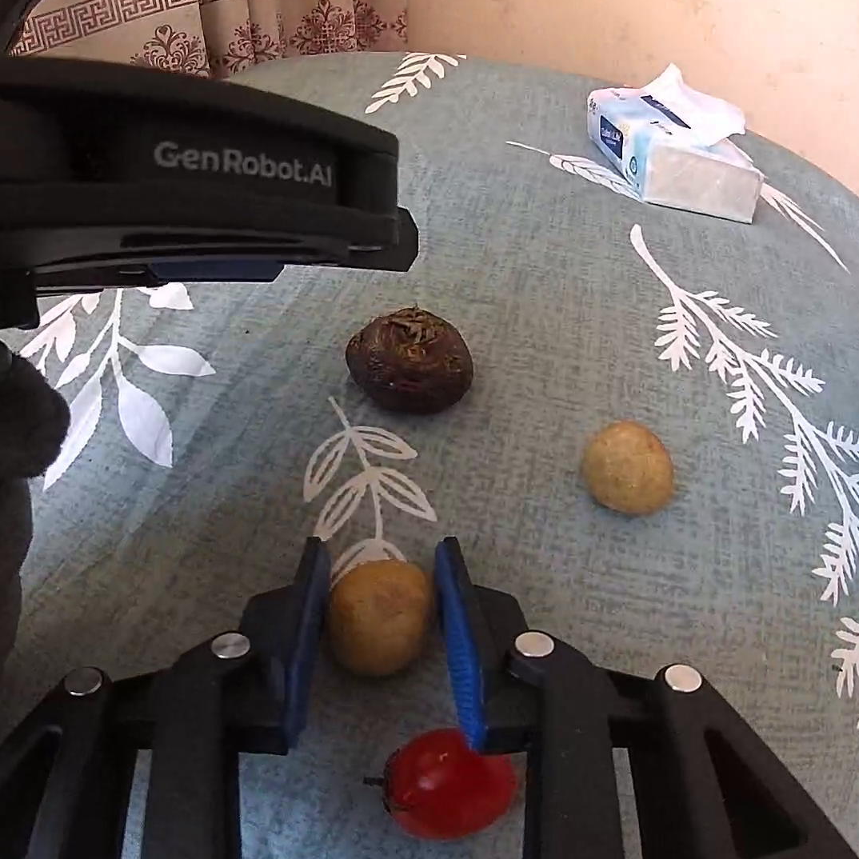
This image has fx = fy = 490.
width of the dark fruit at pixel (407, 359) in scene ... 36 millimetres
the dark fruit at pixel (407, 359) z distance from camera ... 149 millimetres
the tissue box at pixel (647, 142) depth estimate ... 220 millimetres
